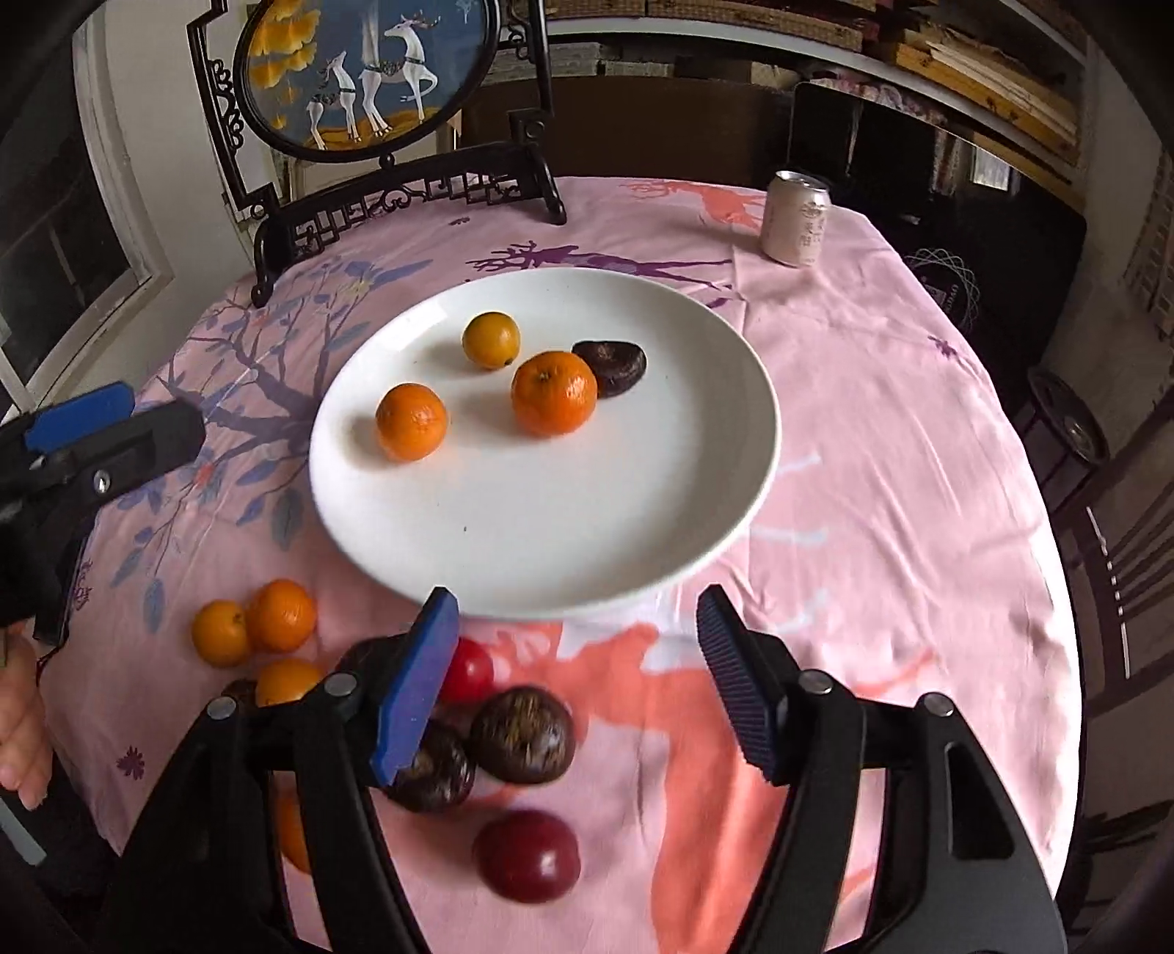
Of the two ends of the x-interval covering the large orange @ (552, 395) and the larger orange @ (283, 614), which, right or left, is set by the large orange @ (552, 395)?
right
Rotating the image by a half turn, which half holds the larger orange @ (283, 614), left or right?
right
